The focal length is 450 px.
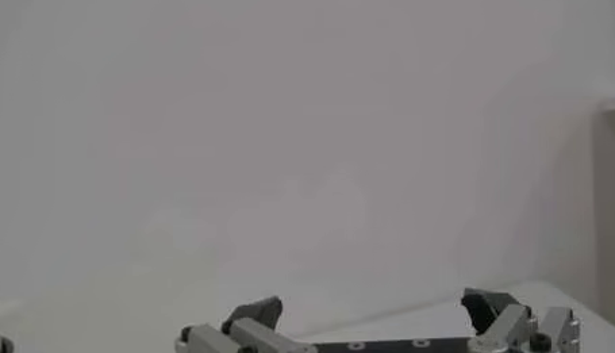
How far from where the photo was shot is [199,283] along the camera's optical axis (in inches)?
22.81

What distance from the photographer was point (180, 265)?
1.892ft

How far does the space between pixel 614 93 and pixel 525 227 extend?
196mm

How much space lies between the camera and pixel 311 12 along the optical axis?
526 millimetres

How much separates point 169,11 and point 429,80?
1.022 feet

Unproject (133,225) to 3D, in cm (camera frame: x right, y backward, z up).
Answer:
(-21.4, -57.0, -6.1)

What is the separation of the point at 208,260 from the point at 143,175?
130 mm

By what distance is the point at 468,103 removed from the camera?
0.53 metres

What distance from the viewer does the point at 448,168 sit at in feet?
1.78

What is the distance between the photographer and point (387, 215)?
554 millimetres

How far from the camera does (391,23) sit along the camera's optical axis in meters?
0.52

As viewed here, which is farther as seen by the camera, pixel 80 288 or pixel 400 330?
pixel 80 288

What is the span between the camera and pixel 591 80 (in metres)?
0.52

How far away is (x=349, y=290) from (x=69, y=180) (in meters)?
0.37

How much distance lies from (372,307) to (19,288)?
0.45 meters

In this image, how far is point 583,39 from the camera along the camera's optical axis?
1.678 ft

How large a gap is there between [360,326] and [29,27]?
53.2cm

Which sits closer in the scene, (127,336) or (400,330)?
(400,330)

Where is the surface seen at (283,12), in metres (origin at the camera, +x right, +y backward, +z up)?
(-0.027, -0.528, 0.188)

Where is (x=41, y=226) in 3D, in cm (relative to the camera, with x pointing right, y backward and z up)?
(-32.5, -57.3, -6.2)
